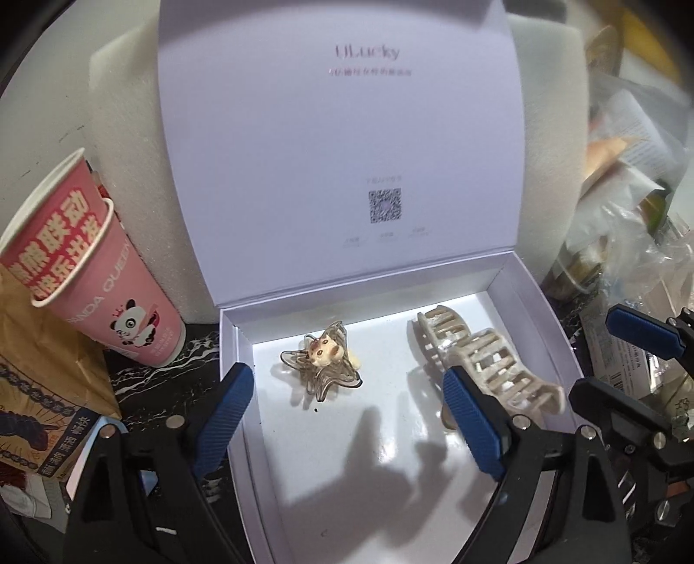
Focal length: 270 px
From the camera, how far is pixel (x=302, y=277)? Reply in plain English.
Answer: Roughly 0.158m from the viewpoint.
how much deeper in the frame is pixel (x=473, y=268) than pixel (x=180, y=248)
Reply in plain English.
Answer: 0.033m more distance.
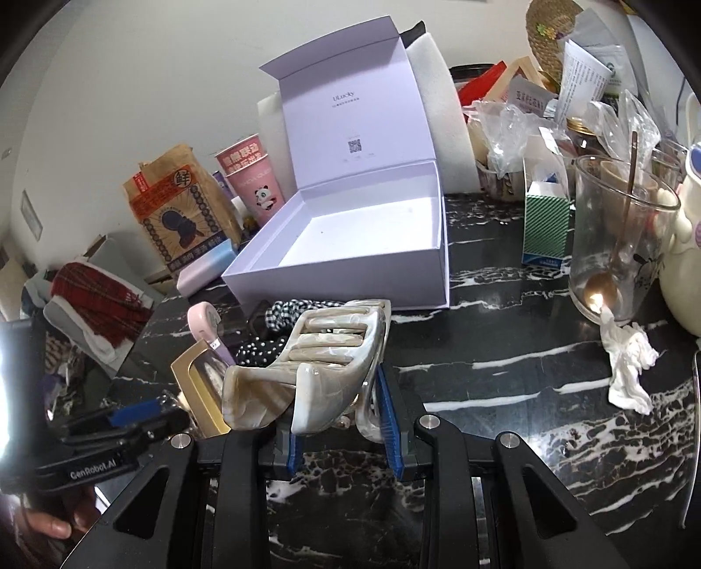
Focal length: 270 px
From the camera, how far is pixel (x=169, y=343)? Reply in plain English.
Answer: Roughly 0.327m from the viewpoint.
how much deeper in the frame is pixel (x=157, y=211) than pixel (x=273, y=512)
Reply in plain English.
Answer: 0.253m more distance.
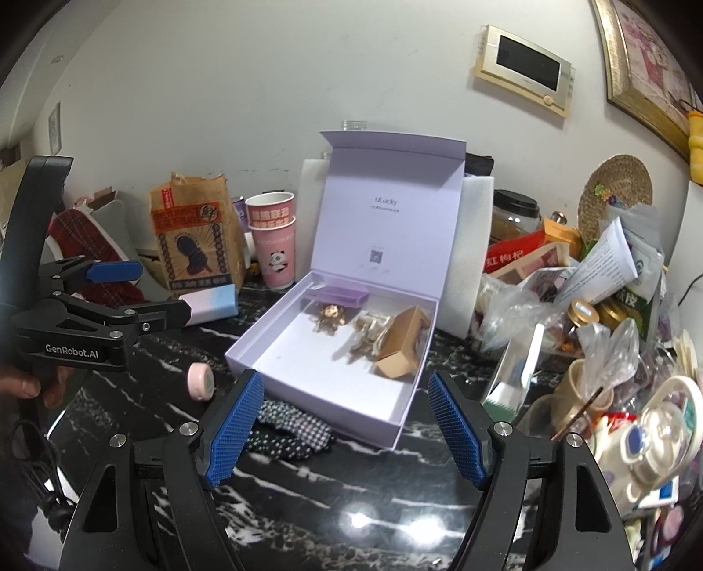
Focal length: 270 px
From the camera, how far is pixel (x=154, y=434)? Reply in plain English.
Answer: Roughly 0.255m from the viewpoint.
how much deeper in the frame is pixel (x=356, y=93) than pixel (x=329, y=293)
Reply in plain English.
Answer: 0.073m more distance.
